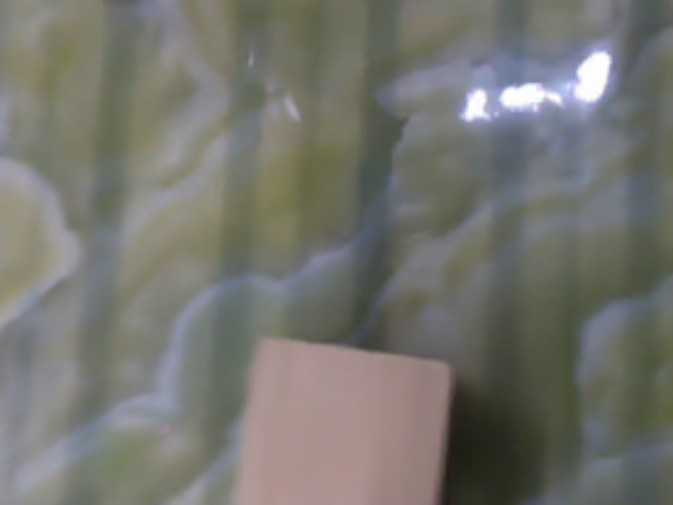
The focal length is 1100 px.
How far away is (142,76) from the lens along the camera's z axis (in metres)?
0.339

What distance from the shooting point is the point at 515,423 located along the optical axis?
31.3 centimetres

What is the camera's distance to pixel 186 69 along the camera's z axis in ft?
1.111

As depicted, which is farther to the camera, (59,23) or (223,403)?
(59,23)

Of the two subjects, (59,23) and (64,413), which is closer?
(64,413)

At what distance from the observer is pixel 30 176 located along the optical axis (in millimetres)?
335

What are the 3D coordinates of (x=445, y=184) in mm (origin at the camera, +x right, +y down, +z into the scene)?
(32, -20, 327)

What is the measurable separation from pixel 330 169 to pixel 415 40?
0.048 metres

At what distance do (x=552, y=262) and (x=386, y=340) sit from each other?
0.177 feet

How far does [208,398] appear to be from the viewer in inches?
12.60

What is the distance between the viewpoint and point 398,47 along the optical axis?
336 millimetres

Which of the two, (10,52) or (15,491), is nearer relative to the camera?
(15,491)

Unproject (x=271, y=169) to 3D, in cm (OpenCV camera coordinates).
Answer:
(-1.9, -2.5, 33.1)

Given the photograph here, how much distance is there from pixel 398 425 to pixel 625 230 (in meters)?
0.110

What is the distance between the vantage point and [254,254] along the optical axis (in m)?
0.327

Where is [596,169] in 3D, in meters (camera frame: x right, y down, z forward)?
(0.077, -0.025, 0.325)

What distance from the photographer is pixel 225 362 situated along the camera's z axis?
32.2cm

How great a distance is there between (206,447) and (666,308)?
0.139 metres

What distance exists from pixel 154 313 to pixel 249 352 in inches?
1.20

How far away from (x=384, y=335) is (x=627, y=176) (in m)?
0.087

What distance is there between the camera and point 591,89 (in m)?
0.330
